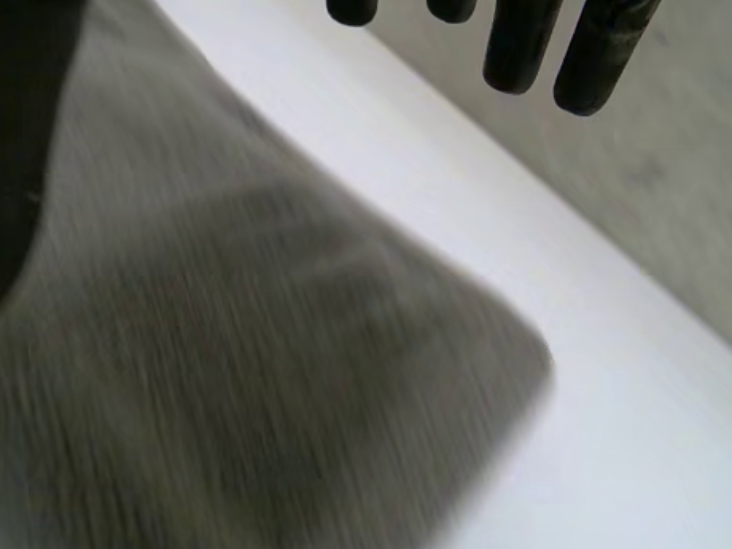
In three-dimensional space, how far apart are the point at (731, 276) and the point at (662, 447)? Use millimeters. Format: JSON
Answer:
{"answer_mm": 274}
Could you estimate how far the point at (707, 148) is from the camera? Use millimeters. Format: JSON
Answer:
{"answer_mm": 575}
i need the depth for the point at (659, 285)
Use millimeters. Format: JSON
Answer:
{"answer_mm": 617}
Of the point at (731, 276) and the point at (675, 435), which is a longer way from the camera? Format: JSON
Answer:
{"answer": "point at (731, 276)"}
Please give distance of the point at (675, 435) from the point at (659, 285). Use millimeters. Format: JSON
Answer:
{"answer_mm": 245}
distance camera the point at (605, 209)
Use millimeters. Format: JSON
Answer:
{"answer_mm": 629}
